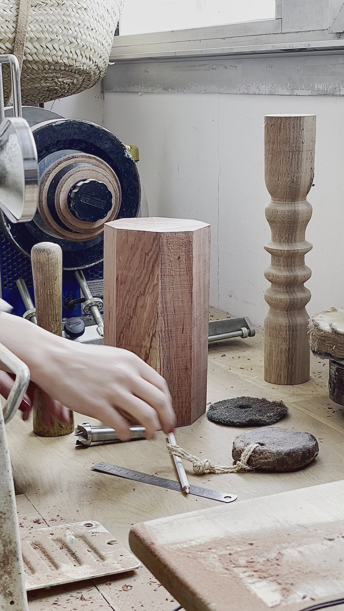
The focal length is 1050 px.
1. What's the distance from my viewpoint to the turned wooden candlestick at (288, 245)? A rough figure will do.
5ft
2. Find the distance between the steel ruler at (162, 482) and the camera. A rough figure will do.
4ft
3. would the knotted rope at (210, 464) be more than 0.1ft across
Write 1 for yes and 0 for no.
0
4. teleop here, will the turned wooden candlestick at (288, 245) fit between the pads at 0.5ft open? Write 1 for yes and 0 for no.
1
